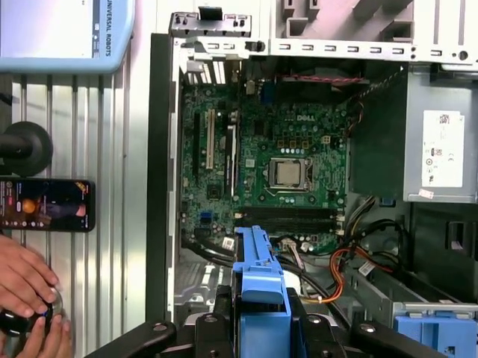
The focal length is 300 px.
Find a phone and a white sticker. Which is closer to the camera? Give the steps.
Phone: at (33, 204), depth ≈ 44.2 cm
White sticker: at (444, 126), depth ≈ 29.9 cm
Compare the depths: 29.9 < 44.2
Closer to the camera: white sticker
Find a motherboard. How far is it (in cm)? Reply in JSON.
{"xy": [264, 162], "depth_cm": 43.8}
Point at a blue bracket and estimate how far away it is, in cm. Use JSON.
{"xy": [264, 324], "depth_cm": 12.0}
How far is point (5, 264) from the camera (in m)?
0.417
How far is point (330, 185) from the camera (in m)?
0.440
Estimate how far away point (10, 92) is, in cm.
44.9
